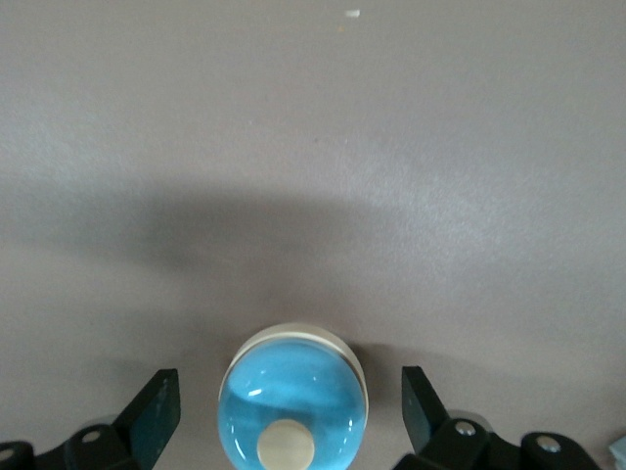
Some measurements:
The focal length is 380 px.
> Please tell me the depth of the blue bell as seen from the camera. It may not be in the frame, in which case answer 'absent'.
~13.7 cm
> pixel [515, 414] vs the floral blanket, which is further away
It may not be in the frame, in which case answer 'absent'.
absent
